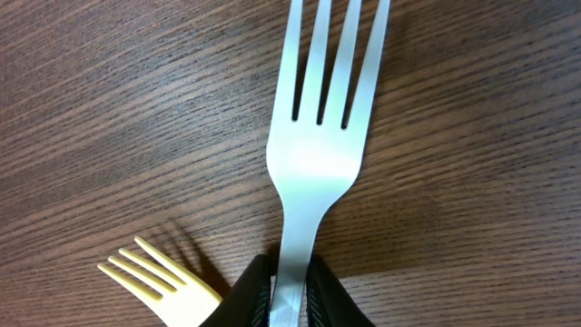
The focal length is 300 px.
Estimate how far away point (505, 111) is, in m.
0.078
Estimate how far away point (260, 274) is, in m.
0.077
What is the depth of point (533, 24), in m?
0.073
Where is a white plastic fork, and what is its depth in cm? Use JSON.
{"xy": [313, 151], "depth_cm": 8.6}
